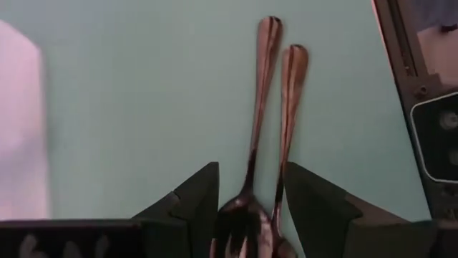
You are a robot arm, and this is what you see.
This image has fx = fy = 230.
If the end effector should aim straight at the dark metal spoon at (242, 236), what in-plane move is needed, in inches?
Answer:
Left: 0.1 in, down: 2.2 in.
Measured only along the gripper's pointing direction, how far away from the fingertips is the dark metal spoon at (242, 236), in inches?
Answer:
0.7 in.
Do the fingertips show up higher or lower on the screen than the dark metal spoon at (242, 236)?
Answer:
Higher.
